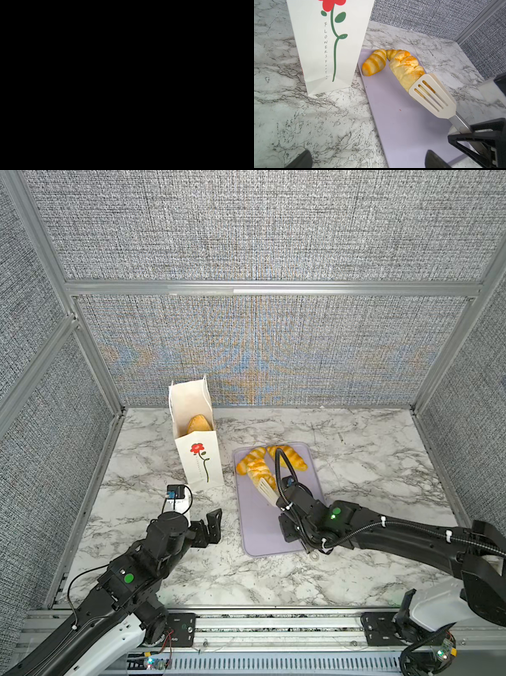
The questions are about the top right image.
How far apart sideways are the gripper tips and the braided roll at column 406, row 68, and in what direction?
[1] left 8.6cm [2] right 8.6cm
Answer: [2]
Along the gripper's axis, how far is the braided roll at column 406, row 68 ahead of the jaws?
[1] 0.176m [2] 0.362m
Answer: [1]
